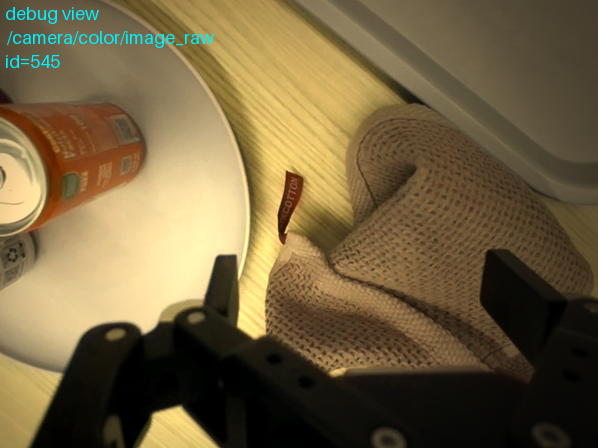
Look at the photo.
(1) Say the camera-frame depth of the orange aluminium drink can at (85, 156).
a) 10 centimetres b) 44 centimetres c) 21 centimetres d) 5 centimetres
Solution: c
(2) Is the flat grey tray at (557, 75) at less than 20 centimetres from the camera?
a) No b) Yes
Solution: a
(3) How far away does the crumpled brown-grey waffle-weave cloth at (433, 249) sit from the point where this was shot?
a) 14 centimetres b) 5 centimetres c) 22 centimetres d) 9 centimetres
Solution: c
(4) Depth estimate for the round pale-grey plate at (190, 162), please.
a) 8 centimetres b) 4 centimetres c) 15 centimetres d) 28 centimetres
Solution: d
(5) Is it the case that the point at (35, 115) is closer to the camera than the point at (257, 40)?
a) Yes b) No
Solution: a
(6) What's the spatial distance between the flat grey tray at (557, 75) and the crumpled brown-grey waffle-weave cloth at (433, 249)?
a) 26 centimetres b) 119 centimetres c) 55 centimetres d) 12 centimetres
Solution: d
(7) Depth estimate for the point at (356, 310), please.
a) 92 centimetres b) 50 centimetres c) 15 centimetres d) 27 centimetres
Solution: d
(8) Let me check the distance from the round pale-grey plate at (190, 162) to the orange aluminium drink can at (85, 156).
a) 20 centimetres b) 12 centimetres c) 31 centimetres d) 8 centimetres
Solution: d
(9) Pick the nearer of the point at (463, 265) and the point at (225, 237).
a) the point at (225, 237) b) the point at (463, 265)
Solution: b
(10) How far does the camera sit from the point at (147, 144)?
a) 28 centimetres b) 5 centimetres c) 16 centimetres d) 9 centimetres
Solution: a
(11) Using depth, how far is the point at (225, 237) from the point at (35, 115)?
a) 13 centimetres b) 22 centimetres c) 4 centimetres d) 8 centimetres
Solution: a
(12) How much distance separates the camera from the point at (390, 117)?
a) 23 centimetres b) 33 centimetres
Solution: a
